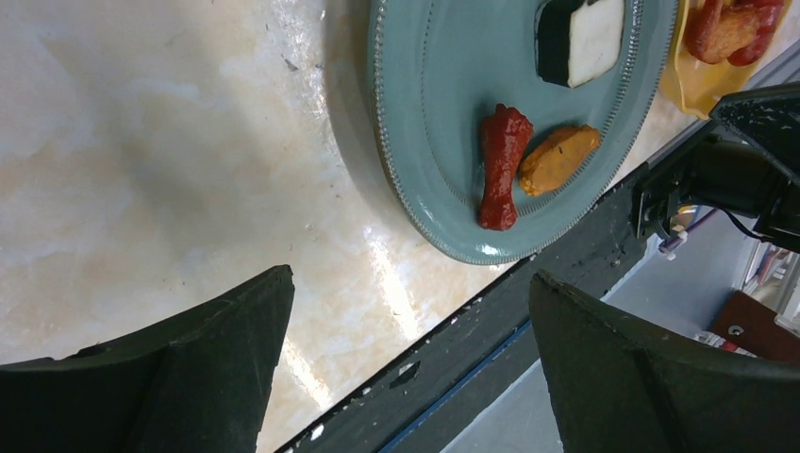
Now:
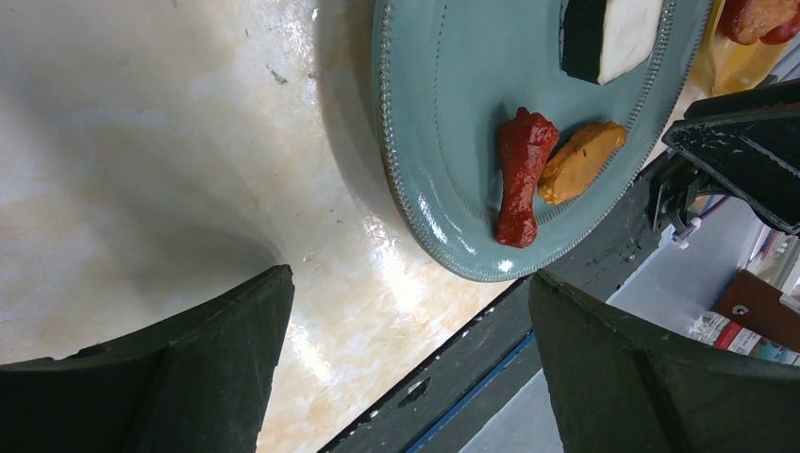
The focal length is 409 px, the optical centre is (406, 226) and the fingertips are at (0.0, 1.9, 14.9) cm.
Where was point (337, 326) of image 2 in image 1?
[333, 297]
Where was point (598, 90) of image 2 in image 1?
[571, 94]
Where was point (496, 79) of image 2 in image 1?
[478, 79]
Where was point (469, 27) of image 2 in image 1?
[452, 32]
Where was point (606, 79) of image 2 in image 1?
[575, 83]
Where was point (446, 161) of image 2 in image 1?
[433, 148]
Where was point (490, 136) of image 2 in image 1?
[473, 129]
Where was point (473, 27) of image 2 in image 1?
[456, 32]
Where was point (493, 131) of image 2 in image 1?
[476, 125]
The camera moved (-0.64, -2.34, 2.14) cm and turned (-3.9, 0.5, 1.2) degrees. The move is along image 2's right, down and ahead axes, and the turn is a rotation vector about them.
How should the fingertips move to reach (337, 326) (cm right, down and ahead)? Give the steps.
In image 1: (333, 297)
Lens distortion: small
Corrected for the turn = (333, 297) rotated by (3.9, -0.5, -1.2) degrees = (331, 270)
Parallax in y = 270 - 326 = -56 px
Pixels from centre = 270 - 226 = 44 px
Depth = (focal length * move down - pixels from centre * move ahead) / parallax = (409 * (-2.34) - 44 * 2.14) / (-56) = (-957.06 - 94.16) / (-56) = -1051.22 / (-56) = 18.8 cm
Right of the camera = (x - centre x) * depth / focal length = (337 - 406) * 18.8 / 409 = -3.2 cm
Down from the camera = (y - centre y) * depth / focal length = (326 - 226) * 18.8 / 409 = 4.6 cm
Offset = (right, down, depth) - fingertips = (-3.2, 4.6, 18.8) - (0.0, 1.9, 14.9) = (-3.2, 2.7, 3.9) cm
If I closed now, would that point be between the fingertips? no
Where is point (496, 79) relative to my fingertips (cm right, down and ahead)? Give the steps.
In image 1: (478, 79)
Lens distortion: small
Corrected for the turn = (478, 79) rotated by (3.9, -0.5, -1.2) degrees = (473, 45)
Parallax in y = 45 - 79 = -34 px
Pixels from centre = 45 - 226 = -181 px
Depth = (focal length * move down - pixels from centre * move ahead) / parallax = (409 * (-2.34) - (-181) * 2.14) / (-34) = (-957.06 - (-387.34)) / (-34) = -569.72 / (-34) = 16.8 cm
Right of the camera = (x - centre x) * depth / focal length = (496 - 406) * 16.8 / 409 = 3.7 cm
Down from the camera = (y - centre y) * depth / focal length = (79 - 226) * 16.8 / 409 = -6.0 cm
Offset = (right, down, depth) - fingertips = (3.7, -6.0, 16.8) - (0.0, 1.9, 14.9) = (3.7, -7.9, 1.9) cm
If I closed now, would that point be between the fingertips? no
